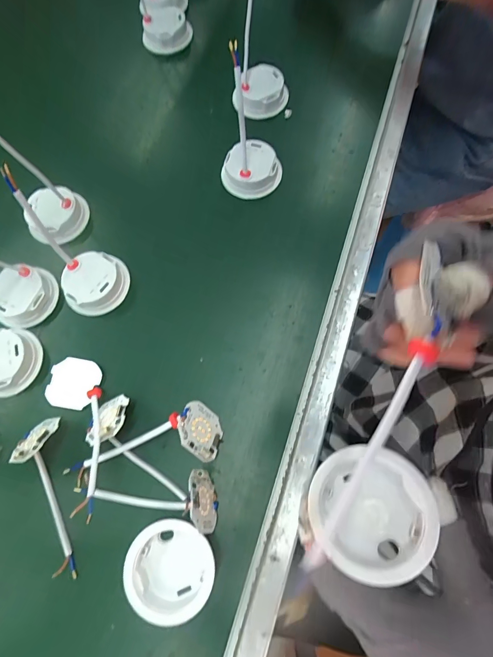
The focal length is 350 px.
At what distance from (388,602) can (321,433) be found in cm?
14.3

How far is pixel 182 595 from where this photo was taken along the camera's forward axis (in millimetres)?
296

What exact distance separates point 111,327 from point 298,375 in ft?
0.692

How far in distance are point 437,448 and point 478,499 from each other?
0.165ft

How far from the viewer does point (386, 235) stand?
0.824 metres

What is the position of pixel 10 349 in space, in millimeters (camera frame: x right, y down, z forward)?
(-238, 21, 353)

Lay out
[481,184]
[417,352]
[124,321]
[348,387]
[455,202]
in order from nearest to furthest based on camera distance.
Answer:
[417,352], [124,321], [348,387], [481,184], [455,202]

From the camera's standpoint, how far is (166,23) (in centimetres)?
50.2

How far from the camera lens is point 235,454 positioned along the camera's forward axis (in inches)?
13.22

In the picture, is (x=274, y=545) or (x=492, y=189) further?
(x=492, y=189)

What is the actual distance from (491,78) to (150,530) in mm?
736

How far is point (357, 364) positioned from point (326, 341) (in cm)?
16.1

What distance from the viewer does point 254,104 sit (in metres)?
0.454

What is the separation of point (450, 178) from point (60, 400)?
0.725 meters

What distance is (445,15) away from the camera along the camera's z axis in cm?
50.6

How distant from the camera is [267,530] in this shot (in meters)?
0.311

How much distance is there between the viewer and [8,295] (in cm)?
37.2

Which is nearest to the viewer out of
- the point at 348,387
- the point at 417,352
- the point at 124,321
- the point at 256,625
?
the point at 417,352

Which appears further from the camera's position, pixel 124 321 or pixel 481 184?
pixel 481 184

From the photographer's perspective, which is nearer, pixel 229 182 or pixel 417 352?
pixel 417 352

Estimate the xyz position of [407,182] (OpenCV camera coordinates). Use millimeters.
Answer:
(296, -268, 648)

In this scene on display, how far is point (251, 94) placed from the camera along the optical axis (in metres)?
0.459

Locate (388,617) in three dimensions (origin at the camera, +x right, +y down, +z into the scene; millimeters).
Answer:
(76, 154, 188)
